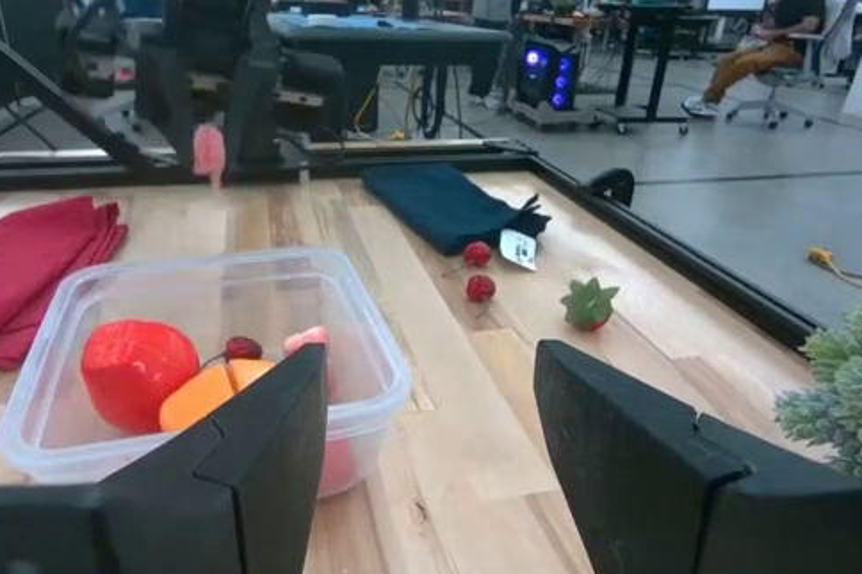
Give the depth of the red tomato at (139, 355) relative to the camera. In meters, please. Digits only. 0.296
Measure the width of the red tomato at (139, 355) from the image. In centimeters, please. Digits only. 5.1
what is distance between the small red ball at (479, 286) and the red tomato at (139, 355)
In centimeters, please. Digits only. 26.4
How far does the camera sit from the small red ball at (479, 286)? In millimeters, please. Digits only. 461
